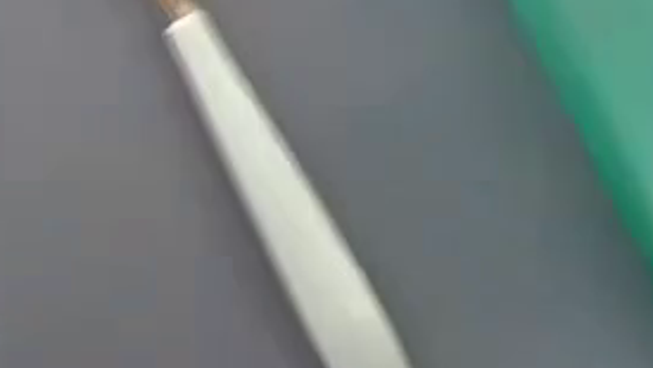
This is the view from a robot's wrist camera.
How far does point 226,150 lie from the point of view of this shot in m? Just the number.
0.15
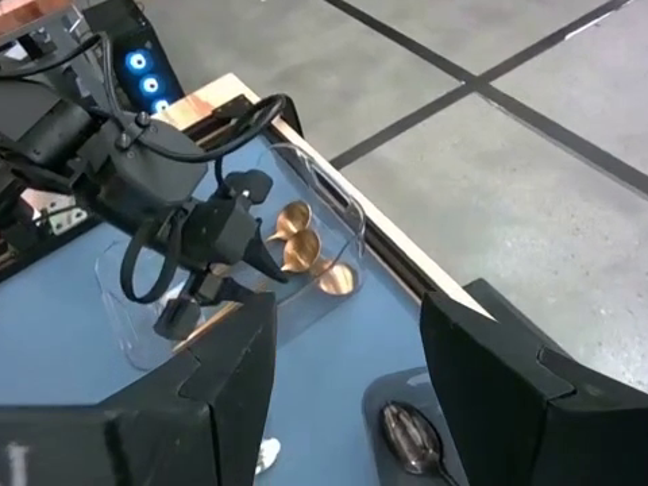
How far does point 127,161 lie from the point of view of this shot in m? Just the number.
0.30
